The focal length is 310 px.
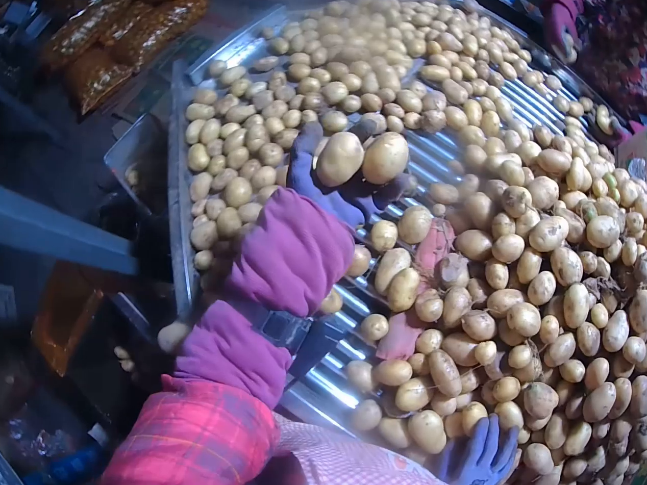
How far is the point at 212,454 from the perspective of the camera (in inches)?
6.12

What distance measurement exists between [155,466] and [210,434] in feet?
0.176

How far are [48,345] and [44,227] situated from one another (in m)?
0.508

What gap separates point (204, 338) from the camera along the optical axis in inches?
10.62

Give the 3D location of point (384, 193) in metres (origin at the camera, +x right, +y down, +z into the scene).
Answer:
(0.063, -0.051, 0.320)

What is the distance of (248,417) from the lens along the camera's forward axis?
8.67 inches

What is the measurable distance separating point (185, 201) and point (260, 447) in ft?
1.334

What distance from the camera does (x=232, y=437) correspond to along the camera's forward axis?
0.608ft

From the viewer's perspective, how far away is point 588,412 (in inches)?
10.00

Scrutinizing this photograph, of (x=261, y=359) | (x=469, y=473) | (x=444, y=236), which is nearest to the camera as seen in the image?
(x=261, y=359)

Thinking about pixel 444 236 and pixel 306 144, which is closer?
pixel 306 144

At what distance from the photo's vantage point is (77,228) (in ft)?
1.779

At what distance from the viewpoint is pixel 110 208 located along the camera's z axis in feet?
4.062

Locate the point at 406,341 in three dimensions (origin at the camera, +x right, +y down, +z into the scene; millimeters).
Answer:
(117, 137, 414)

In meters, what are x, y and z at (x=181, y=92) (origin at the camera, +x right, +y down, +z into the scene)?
(-0.296, -0.327, 0.566)

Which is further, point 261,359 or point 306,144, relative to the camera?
point 306,144

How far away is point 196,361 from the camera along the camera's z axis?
9.95 inches

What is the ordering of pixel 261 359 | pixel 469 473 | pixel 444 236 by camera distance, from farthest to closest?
pixel 444 236, pixel 469 473, pixel 261 359

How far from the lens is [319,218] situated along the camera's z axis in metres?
0.296

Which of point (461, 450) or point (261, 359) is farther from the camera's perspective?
point (461, 450)

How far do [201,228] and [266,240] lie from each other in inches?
8.97

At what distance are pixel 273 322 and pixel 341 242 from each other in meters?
0.101

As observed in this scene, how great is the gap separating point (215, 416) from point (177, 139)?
49.1 cm
